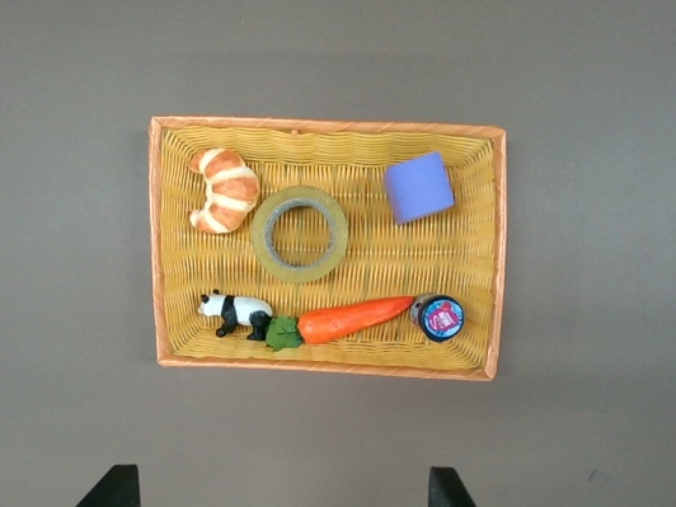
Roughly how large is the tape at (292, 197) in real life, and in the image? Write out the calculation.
Physical span ~ 11.3 cm
Opposite edges: (299, 186), (299, 282)
Apparent span = 282 - 186 = 96 px
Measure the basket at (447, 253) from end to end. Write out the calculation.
Physical span ~ 39.4 cm
Opposite edges: (151, 242), (503, 253)
Apparent span = sqrt((503 - 151)**2 + (253 - 242)**2) = 352 px
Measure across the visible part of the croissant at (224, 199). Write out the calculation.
Physical span ~ 9.4 cm
Opposite edges: (224, 149), (224, 233)
Apparent span = 233 - 149 = 84 px
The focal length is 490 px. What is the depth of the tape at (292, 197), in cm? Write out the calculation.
Distance = focal length * physical span / apparent span = 490 * 11.3 / 96 = 57.7 cm
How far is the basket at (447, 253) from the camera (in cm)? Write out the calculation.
Distance = focal length * physical span / apparent span = 490 * 39.4 / 352 = 54.8 cm
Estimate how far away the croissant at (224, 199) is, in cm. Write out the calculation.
Distance = focal length * physical span / apparent span = 490 * 9.4 / 84 = 54.8 cm
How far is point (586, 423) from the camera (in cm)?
62.0
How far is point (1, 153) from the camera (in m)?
0.61
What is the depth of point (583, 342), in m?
0.61
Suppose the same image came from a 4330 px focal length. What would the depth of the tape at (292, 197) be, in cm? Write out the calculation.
Distance = focal length * physical span / apparent span = 4330 * 11.3 / 96 = 509.7 cm
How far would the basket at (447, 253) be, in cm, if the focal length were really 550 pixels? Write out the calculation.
Distance = focal length * physical span / apparent span = 550 * 39.4 / 352 = 61.6 cm
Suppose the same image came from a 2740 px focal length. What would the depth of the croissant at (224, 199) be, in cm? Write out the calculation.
Distance = focal length * physical span / apparent span = 2740 * 9.4 / 84 = 306.6 cm
